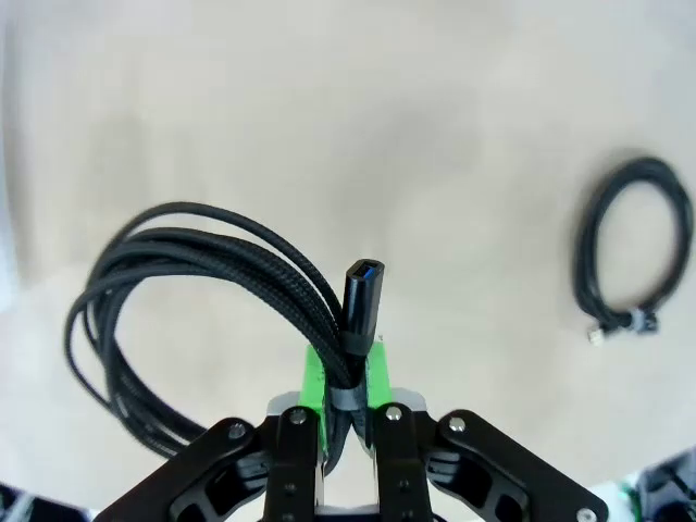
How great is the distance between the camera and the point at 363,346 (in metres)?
0.134

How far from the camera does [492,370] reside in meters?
0.305

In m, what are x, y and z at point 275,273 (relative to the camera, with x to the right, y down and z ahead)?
(-0.023, 0.002, 0.125)

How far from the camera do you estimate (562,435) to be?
1.093 feet

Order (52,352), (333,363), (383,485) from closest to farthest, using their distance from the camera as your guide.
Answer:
(383,485)
(333,363)
(52,352)

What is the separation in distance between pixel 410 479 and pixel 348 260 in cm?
20.1

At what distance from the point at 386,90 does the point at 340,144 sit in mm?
47

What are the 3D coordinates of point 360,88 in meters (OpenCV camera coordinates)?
(0.009, -0.117, 0.240)

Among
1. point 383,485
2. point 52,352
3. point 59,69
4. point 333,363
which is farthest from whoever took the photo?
point 52,352

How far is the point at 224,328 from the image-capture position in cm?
28.5

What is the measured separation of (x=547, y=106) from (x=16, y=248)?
0.446 meters

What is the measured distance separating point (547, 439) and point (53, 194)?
0.496 meters

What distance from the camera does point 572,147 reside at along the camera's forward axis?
10.06 inches

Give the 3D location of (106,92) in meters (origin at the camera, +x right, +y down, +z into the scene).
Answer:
(-0.175, -0.127, 0.229)

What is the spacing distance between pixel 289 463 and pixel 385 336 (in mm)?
209

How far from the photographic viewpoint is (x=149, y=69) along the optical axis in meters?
0.227

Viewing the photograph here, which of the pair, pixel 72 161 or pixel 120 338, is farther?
pixel 120 338

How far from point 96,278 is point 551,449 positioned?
412 millimetres

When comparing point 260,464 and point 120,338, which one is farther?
point 120,338

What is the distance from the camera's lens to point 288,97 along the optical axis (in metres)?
0.239

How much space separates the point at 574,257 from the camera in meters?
0.281

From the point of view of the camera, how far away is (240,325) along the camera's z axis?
0.285 metres

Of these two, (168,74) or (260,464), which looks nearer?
(260,464)
